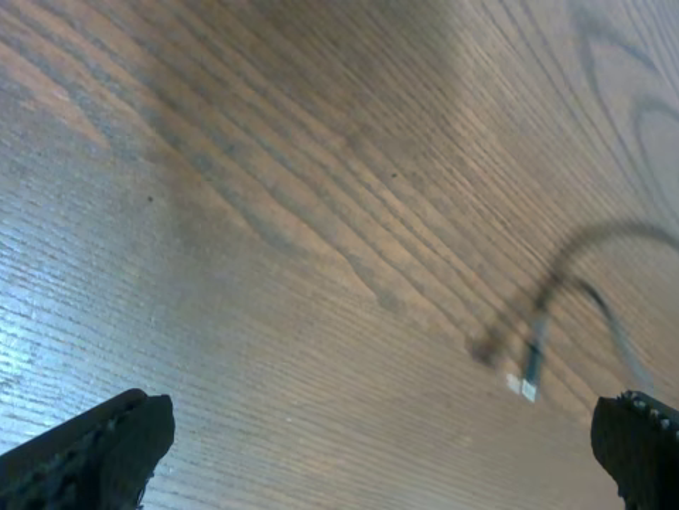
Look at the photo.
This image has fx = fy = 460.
**Can you tell me whether pixel <515, 139> or pixel <3, 213> is closer to the camera?**
Pixel <3, 213>.

**How far off is pixel <128, 431> from whoever took this picture, in cm? Round it.**
9 cm.

**Of pixel <399, 420> and pixel <34, 415>, which lies nearer to the camera?**
Pixel <34, 415>.

**For this image, determine the depth of pixel <31, 383>. I need it in cm. Round it.**
21 cm.

**From this vantage point, how far off is pixel <627, 371>, in cm? Round it.**
41 cm.

